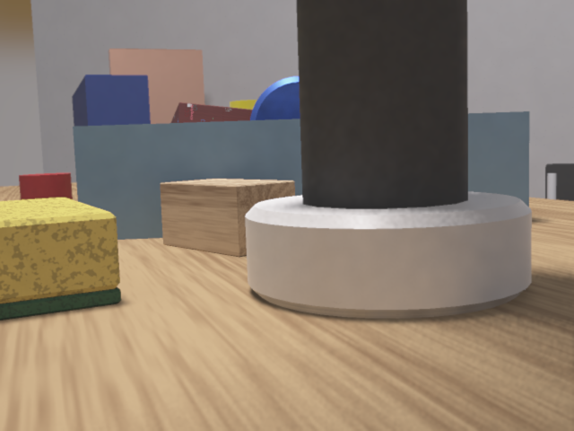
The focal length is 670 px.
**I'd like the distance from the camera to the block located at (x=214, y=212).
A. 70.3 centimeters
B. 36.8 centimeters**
B. 36.8 centimeters

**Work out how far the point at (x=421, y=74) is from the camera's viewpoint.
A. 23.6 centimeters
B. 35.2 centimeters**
A. 23.6 centimeters

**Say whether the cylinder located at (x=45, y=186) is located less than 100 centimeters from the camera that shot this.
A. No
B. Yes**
B. Yes

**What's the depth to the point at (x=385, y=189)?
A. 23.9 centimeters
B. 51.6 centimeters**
A. 23.9 centimeters

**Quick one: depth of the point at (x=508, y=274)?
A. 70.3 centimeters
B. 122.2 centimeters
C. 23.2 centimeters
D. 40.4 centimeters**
C. 23.2 centimeters

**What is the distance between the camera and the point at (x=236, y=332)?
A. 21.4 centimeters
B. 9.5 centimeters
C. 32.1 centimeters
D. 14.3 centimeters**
A. 21.4 centimeters

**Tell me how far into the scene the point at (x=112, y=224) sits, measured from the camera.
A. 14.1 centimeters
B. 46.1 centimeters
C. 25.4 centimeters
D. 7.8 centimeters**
C. 25.4 centimeters

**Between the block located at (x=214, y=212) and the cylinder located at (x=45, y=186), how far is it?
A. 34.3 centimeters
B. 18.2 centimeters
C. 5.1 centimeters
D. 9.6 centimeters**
A. 34.3 centimeters

